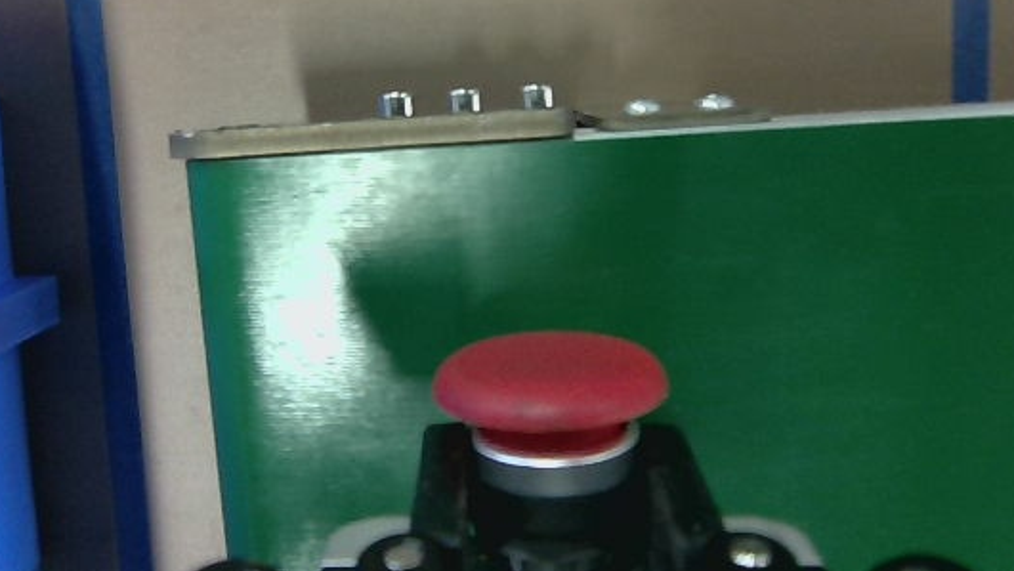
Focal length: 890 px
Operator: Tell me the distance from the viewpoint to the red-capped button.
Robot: 13.4 cm
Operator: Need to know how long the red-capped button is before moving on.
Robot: 3.6 cm
